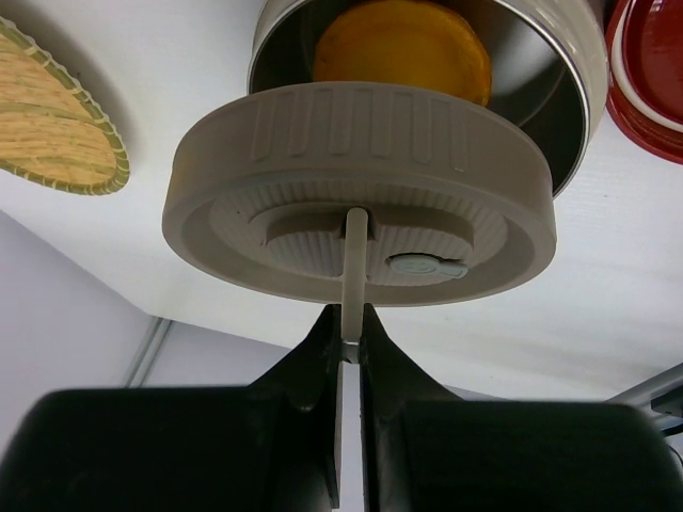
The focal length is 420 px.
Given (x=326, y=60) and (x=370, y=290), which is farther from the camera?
(x=370, y=290)

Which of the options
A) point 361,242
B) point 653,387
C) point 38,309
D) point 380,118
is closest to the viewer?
point 380,118

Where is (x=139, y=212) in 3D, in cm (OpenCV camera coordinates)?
(-18.7, -3.9, 37.2)

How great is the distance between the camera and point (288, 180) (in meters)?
0.086

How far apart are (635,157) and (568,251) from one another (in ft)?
0.273

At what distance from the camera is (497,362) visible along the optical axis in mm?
463

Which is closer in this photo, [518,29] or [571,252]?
[518,29]

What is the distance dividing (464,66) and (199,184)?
9.1cm

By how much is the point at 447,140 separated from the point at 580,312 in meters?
0.287

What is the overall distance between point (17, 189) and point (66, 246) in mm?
138

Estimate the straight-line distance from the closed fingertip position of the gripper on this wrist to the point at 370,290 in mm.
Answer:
27

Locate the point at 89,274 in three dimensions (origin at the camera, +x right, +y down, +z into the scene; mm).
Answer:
(-383, 27, 613)

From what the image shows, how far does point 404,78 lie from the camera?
0.433 ft

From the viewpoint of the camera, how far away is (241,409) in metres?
0.033

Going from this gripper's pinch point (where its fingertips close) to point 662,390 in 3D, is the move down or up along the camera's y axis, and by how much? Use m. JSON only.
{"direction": "down", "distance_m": 0.113}

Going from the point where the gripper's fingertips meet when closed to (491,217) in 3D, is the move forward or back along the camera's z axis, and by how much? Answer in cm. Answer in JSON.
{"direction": "back", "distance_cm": 3.9}

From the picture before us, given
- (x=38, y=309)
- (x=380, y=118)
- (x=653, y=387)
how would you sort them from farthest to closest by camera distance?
(x=38, y=309) → (x=653, y=387) → (x=380, y=118)

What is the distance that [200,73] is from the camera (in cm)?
20.8

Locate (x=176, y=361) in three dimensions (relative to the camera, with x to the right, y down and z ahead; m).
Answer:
(-0.312, 0.191, 0.759)

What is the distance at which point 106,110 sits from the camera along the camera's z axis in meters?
0.255

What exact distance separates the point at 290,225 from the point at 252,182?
33mm

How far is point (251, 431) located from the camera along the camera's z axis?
32 mm

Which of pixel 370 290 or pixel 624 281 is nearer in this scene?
pixel 370 290

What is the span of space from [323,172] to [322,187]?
22 millimetres

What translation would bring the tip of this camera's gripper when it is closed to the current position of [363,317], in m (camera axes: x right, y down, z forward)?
(0.004, -0.001, -0.027)

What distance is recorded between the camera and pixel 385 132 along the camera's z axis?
3.20 inches

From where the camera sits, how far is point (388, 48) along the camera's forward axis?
0.129m
